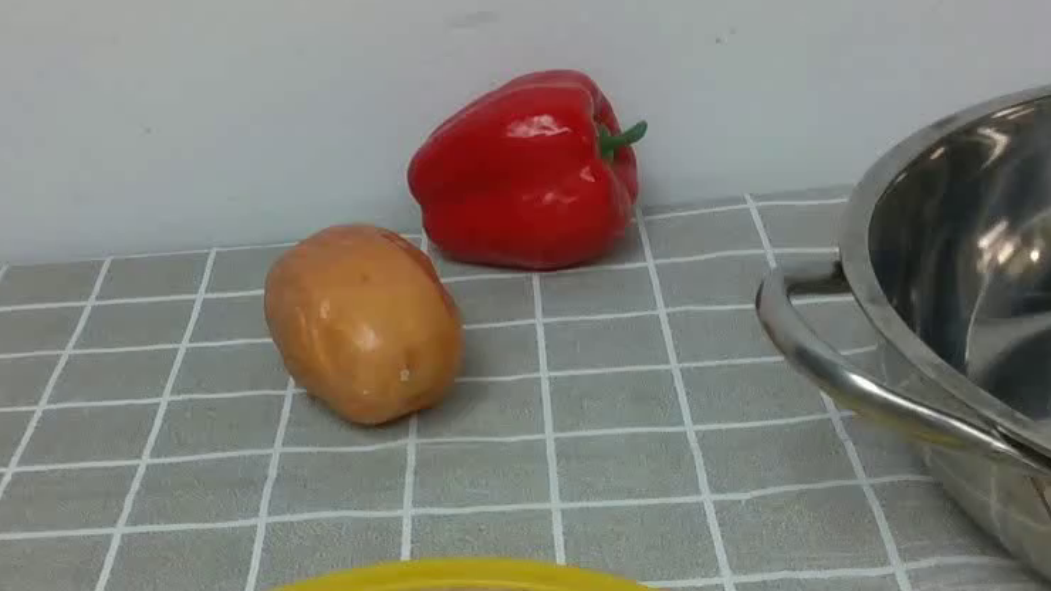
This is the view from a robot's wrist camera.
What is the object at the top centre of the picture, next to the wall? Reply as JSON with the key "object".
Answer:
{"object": "red bell pepper"}
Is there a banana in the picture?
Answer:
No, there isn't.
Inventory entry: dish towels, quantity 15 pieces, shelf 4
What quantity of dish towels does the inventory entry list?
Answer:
The entry lists 15 pieces.
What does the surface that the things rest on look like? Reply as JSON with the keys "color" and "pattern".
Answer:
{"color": "grey", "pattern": "white grid lines"}
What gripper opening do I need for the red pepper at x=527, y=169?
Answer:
9.3 cm or so.
